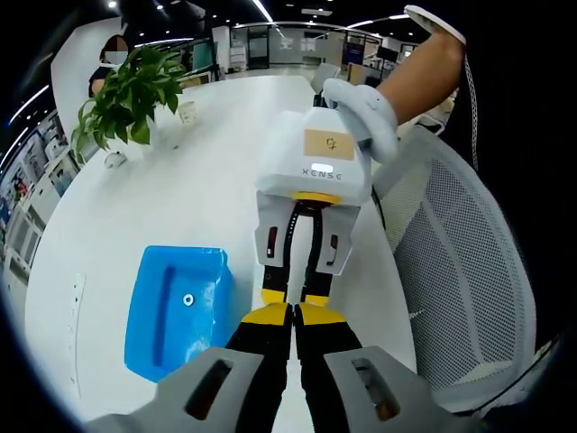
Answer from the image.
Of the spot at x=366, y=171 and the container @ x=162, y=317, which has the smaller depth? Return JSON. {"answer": "spot at x=366, y=171"}
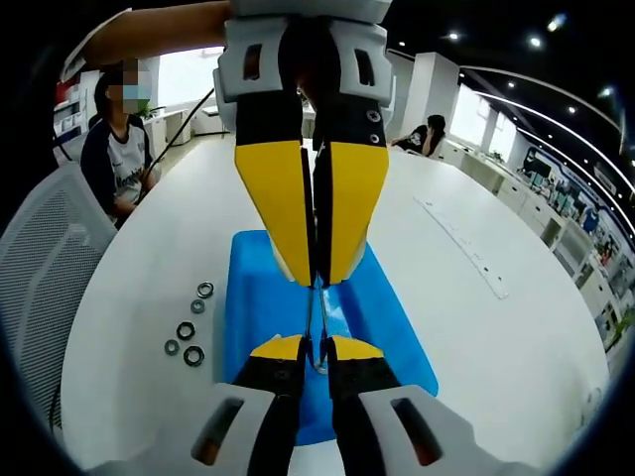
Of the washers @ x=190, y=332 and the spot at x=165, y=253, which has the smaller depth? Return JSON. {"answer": "washers @ x=190, y=332"}
